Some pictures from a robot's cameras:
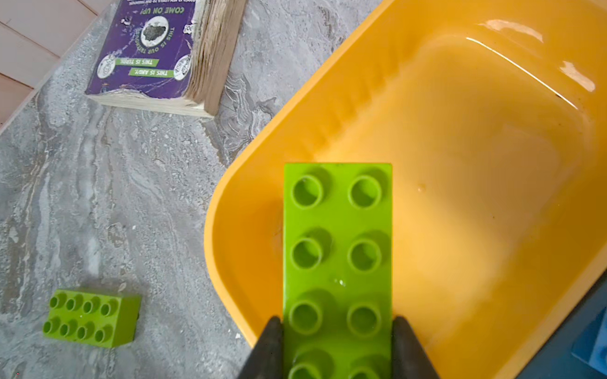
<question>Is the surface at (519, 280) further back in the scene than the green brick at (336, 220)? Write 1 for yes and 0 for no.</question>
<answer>1</answer>
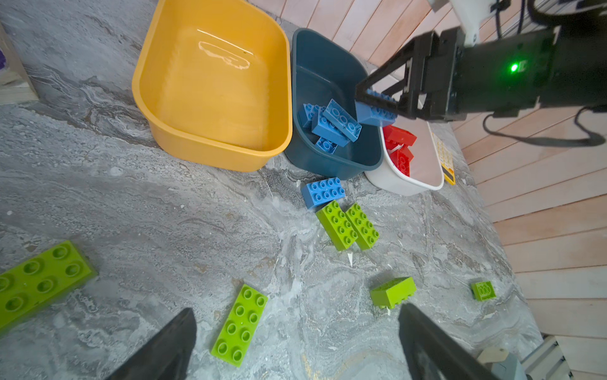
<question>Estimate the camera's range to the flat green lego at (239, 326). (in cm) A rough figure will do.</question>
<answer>21</answer>
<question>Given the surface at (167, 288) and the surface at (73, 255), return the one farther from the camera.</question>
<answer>surface at (167, 288)</answer>
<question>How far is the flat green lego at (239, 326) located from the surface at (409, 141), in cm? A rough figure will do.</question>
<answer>42</answer>
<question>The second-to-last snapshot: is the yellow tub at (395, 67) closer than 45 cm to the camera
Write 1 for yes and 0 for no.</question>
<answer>1</answer>
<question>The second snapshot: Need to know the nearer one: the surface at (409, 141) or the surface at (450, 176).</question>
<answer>surface at (409, 141)</answer>
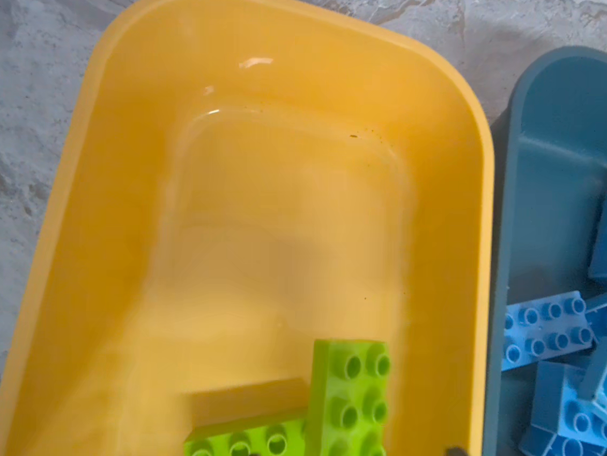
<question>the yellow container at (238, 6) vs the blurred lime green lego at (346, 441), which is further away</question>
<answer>yellow container</answer>
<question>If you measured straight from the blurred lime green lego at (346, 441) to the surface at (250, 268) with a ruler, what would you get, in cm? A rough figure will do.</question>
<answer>10</answer>
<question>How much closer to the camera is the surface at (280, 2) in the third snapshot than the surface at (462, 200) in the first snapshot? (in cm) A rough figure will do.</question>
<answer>4</answer>
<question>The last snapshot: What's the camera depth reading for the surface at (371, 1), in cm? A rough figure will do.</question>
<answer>25</answer>
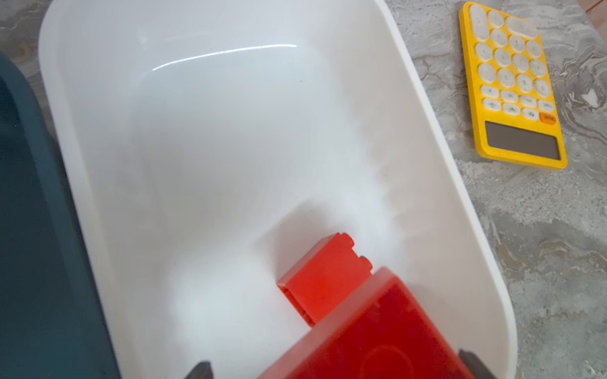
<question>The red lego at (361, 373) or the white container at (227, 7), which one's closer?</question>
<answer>red lego</answer>
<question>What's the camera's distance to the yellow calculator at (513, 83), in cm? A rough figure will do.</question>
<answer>26</answer>
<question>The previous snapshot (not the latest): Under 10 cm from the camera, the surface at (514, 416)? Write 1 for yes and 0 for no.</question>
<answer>0</answer>
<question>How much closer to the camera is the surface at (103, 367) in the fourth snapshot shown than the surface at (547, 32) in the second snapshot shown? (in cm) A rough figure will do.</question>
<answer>4</answer>
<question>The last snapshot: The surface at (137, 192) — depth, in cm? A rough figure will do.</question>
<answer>19</answer>
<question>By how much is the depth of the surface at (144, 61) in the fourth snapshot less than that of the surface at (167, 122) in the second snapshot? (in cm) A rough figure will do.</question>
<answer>6</answer>
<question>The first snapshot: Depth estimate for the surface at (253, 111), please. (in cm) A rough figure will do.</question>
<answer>27</answer>
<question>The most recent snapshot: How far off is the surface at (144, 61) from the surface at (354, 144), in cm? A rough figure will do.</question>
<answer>13</answer>
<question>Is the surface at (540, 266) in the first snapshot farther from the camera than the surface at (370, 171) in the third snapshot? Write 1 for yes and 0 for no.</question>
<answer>0</answer>
